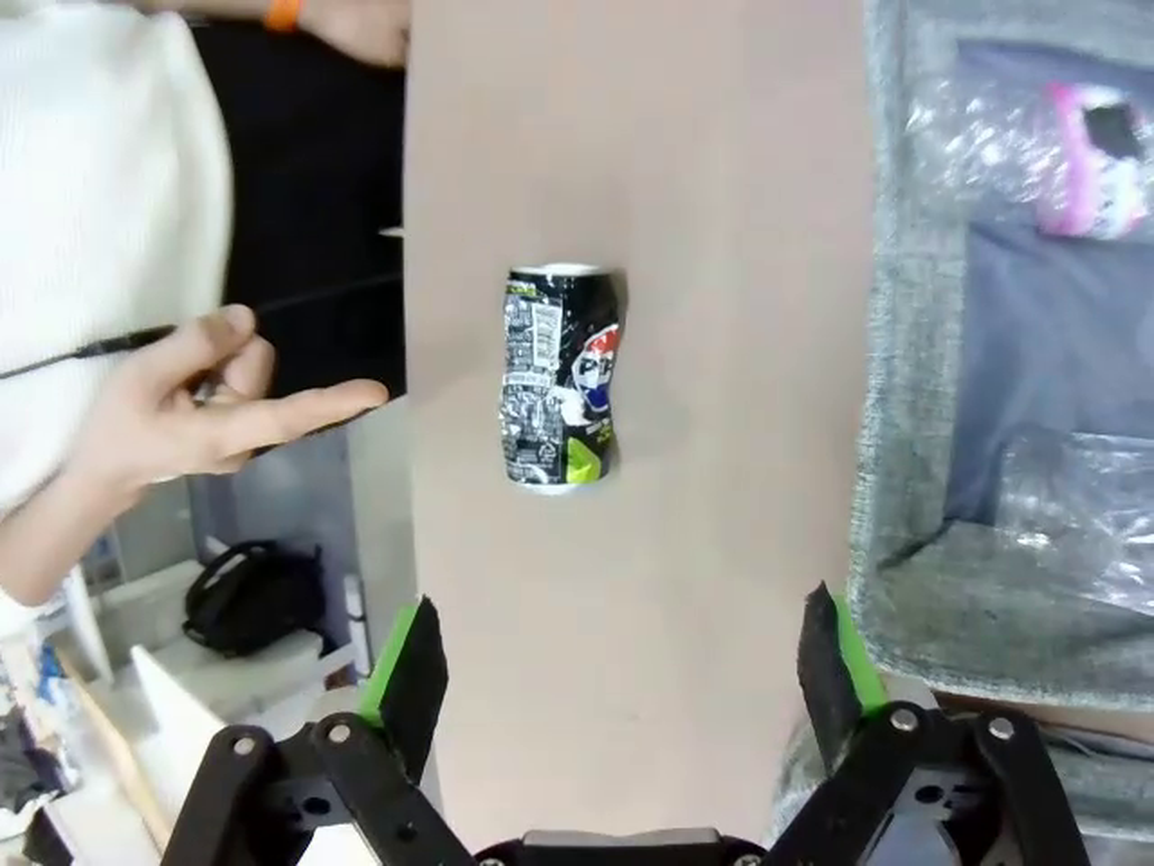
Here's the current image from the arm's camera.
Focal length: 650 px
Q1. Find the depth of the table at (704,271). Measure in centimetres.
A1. 30.0 centimetres

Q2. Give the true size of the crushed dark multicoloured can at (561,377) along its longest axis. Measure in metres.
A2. 0.106 metres

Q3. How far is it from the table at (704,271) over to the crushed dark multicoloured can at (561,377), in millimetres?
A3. 85 millimetres

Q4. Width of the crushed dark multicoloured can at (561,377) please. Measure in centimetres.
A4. 5.5 centimetres

